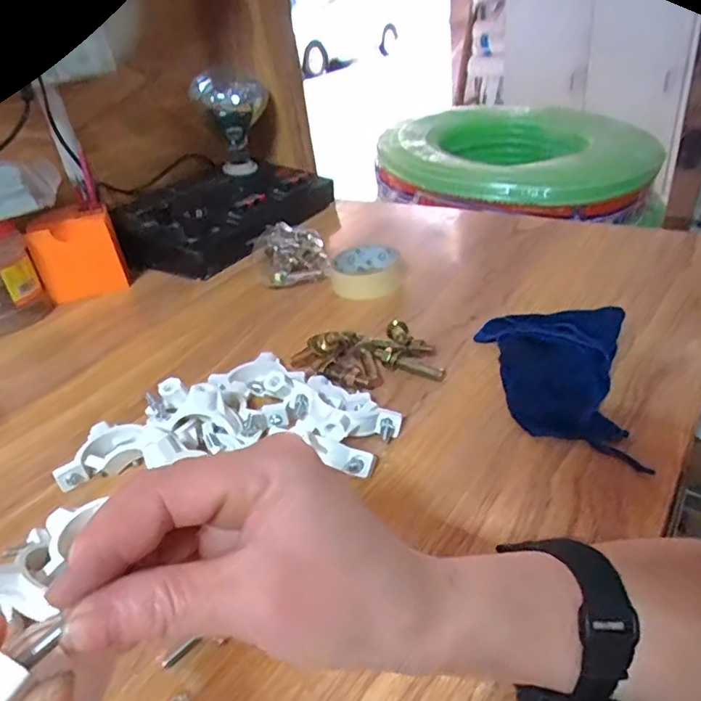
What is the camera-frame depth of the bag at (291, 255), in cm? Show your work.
Opposite edges: (253, 253), (327, 253)
Physical size parallel to the image plane: about 9.7 cm
Apparent size = 327 - 253 = 74 px
Focal length: about 560 px
Depth = focal length * physical size / apparent size = 560 * 9.7 / 74 = 73.4 cm
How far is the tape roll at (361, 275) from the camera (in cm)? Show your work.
Opposite edges: (328, 272), (402, 272)
Physical size parallel to the image plane: about 8.6 cm
Apparent size = 402 - 328 = 74 px
Depth = focal length * physical size / apparent size = 560 * 8.6 / 74 = 65.1 cm
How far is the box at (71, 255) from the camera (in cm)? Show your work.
Opposite edges: (62, 208), (93, 297)
Physical size parallel to the image plane: about 12.4 cm
Apparent size = sqrt((93 - 62)^2 + (297 - 208)^2) = 94 px
Depth = focal length * physical size / apparent size = 560 * 12.4 / 94 = 73.9 cm
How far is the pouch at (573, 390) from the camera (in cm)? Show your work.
Opposite edges: (477, 332), (654, 473)
Physical size parallel to the image plane: about 18.3 cm
Apparent size = sqrt((654 - 477)^2 + (473 - 332)^2) = 226 px
Depth = focal length * physical size / apparent size = 560 * 18.3 / 226 = 45.3 cm
